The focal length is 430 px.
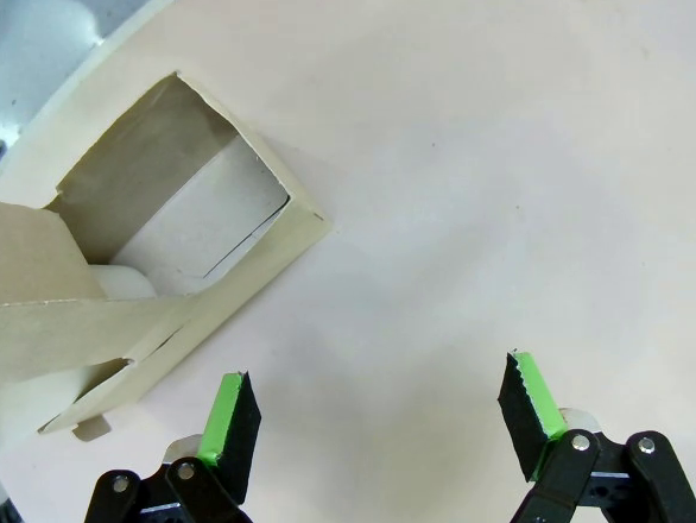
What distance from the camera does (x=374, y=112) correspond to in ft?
0.81

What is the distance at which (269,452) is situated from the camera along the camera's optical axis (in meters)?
0.24

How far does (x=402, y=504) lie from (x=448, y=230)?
0.16 metres

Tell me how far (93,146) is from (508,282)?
223 millimetres

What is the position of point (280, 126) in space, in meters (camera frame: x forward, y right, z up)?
(0.255, -0.042, 0.083)

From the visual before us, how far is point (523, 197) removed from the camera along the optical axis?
0.23 meters

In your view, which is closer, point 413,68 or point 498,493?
point 498,493

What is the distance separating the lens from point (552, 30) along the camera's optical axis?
231mm

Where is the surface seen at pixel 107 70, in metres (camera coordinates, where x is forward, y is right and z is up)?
(0.284, -0.193, 0.153)

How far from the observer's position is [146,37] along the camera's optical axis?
0.28 meters

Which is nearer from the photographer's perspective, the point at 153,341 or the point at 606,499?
the point at 606,499

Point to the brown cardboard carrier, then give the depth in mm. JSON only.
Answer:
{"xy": [153, 250], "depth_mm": 264}

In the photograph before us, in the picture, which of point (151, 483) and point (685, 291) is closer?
point (151, 483)

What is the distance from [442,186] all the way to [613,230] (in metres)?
0.11

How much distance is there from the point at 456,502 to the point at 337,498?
0.233ft

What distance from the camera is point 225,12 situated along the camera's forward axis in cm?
27.0

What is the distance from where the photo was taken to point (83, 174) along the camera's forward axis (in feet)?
0.58

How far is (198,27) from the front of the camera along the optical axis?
0.893 ft
